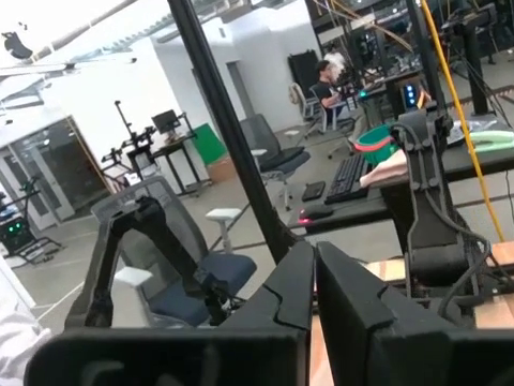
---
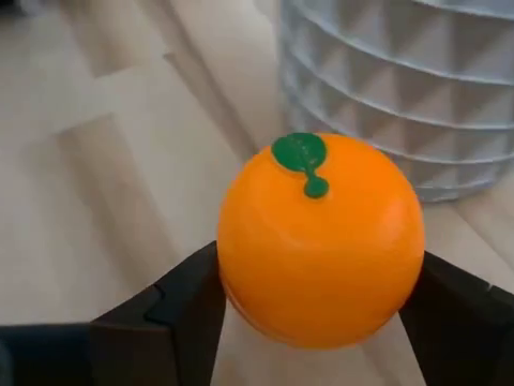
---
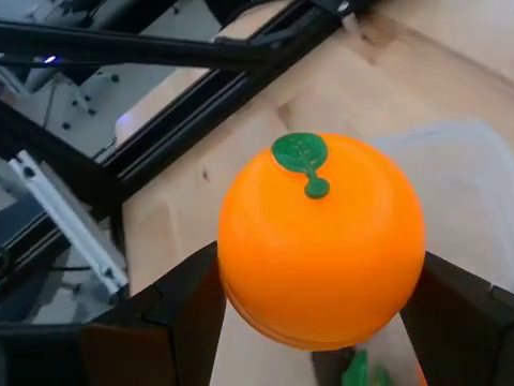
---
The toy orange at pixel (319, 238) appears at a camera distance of 0.07 meters.
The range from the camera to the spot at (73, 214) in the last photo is 0.34 meters.
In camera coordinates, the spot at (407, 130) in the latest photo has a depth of 0.24 meters.
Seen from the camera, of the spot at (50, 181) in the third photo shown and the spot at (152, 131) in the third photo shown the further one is the spot at (152, 131) in the third photo shown.
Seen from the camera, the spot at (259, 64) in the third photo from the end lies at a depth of 5.21 meters.
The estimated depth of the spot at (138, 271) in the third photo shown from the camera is 0.33 meters.
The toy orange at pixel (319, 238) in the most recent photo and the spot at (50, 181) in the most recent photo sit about 0.34 meters from each other.
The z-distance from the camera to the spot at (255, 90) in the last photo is 0.37 meters.
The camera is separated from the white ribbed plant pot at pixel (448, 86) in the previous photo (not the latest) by 0.09 meters.
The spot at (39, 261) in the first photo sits 5.23 meters from the camera.
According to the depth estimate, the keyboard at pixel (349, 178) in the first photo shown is 1.35 meters from the camera.
